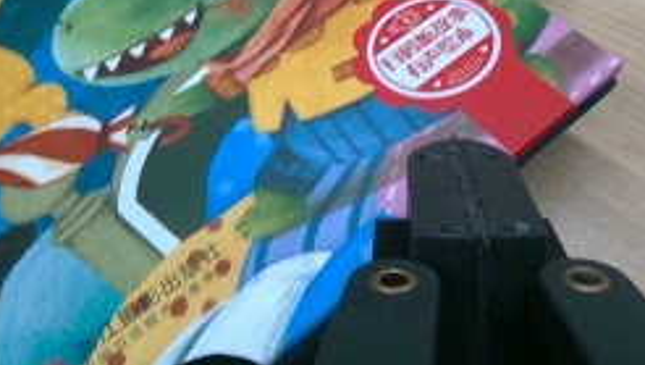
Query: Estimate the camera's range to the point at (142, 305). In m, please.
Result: 0.099 meters
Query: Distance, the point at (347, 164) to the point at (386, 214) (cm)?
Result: 1.3 centimeters
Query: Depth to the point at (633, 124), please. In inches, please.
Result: 5.3 inches
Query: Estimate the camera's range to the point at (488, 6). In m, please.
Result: 0.123 meters
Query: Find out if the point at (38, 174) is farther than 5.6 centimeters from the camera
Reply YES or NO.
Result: YES
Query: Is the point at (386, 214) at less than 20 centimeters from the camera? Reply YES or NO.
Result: YES
